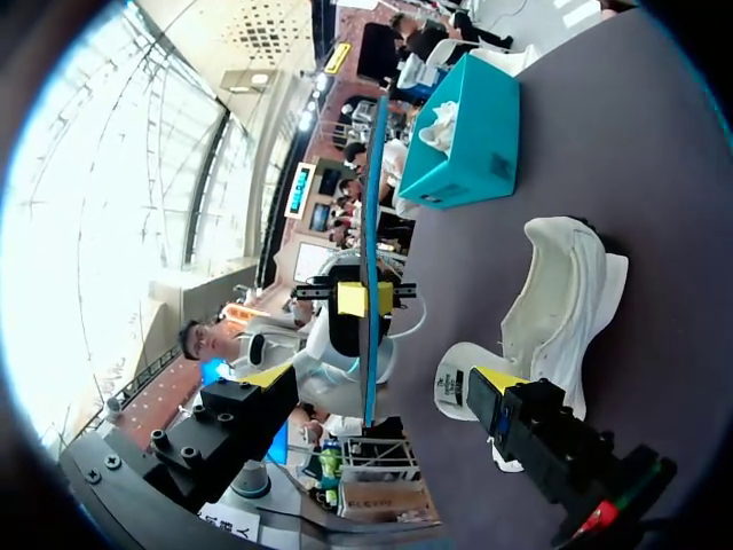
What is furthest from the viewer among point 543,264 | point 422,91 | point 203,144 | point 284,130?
point 284,130

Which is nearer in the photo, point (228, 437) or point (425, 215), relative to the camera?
point (228, 437)

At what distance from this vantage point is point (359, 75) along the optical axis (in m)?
4.474

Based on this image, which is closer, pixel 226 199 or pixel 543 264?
pixel 543 264

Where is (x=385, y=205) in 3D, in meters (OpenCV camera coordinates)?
(0.023, -0.857, 2.617)

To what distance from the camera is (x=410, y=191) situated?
58.8cm

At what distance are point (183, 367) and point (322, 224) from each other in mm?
5625

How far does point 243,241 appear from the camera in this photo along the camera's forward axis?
21.609ft

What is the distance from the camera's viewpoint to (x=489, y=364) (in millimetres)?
201

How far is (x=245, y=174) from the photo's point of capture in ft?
18.652

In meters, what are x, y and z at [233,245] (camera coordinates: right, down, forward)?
(-4.545, -1.097, 6.229)

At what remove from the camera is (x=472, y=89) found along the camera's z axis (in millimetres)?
317

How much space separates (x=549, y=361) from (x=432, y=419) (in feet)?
1.390

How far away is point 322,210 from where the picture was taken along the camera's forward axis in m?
7.044

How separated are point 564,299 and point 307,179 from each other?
777.3cm

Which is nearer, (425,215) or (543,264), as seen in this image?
(543,264)

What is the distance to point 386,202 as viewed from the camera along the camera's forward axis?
2.586 m

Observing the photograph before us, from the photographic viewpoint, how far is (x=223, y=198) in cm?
532.4

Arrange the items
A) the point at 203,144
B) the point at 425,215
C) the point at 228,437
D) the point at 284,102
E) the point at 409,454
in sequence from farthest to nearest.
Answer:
the point at 284,102 → the point at 203,144 → the point at 409,454 → the point at 425,215 → the point at 228,437

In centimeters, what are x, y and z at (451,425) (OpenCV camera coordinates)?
(13.7, 28.8, 40.8)

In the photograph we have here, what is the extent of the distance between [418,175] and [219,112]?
7.221m

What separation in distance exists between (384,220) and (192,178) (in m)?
5.489

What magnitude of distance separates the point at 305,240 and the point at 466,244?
7.183 m
